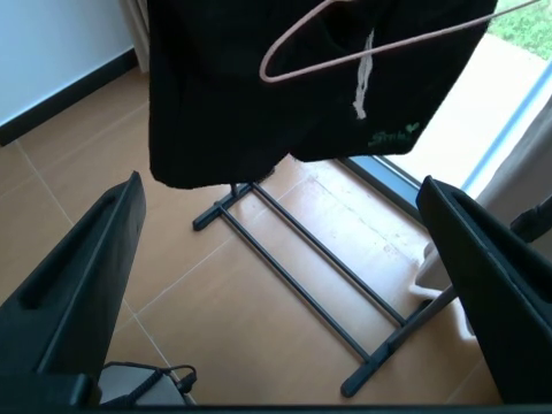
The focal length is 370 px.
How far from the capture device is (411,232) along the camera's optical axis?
129.3 centimetres

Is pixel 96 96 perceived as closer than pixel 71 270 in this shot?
No

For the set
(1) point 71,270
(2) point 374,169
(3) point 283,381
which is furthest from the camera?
(2) point 374,169

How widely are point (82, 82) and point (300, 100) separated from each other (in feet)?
5.114

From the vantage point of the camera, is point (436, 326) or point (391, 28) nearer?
point (391, 28)

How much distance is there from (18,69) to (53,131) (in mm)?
281

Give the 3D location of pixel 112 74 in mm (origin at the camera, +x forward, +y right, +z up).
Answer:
(1755, -800, 648)

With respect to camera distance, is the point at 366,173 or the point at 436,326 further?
the point at 366,173

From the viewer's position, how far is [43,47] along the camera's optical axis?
1493 mm

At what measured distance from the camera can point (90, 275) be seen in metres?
0.103

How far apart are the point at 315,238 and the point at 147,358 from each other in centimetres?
66.6

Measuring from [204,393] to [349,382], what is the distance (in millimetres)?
425

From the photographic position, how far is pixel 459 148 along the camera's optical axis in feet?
3.839

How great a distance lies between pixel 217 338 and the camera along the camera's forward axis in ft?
3.819

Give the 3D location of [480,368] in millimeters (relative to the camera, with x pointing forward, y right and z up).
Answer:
(1098, 588, -467)

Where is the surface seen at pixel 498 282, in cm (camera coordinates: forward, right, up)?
(11.2, 6.5, -2.2)

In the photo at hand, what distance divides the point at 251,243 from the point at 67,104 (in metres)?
1.150

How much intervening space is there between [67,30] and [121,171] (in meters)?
0.661

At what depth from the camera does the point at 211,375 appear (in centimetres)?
111.1

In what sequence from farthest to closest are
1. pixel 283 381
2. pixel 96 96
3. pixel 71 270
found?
pixel 96 96 > pixel 283 381 > pixel 71 270

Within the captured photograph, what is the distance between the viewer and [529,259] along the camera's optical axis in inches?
4.57

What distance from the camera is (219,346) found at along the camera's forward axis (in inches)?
45.28

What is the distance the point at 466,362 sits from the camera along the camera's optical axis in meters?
1.107
